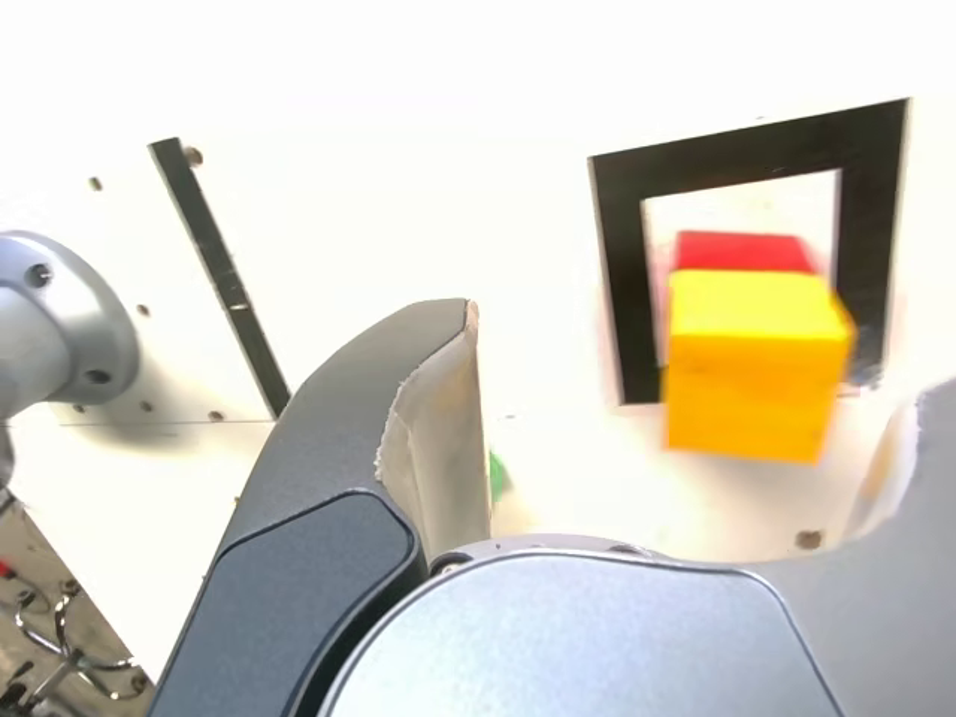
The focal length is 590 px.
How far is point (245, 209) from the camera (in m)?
0.262
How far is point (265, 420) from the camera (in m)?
0.327
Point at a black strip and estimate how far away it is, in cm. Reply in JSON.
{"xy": [174, 168], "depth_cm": 26.2}
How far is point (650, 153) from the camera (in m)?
0.203
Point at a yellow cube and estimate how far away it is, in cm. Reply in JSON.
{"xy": [762, 339], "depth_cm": 14.1}
